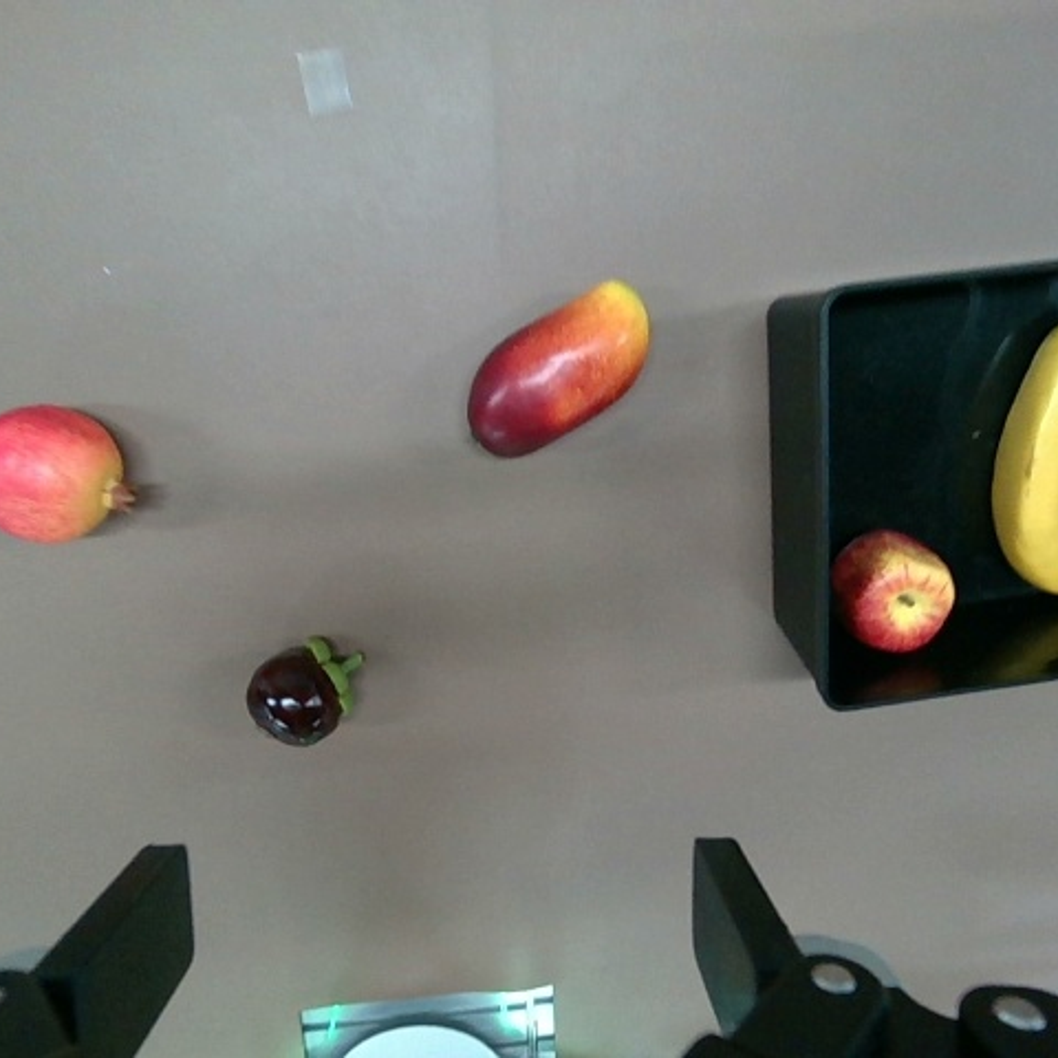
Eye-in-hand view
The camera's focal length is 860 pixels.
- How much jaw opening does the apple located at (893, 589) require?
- Just about 0.074 m.
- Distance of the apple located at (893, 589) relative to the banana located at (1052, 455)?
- Looks like 0.135 m.
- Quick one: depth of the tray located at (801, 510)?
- It's roughly 0.497 m from the lens.
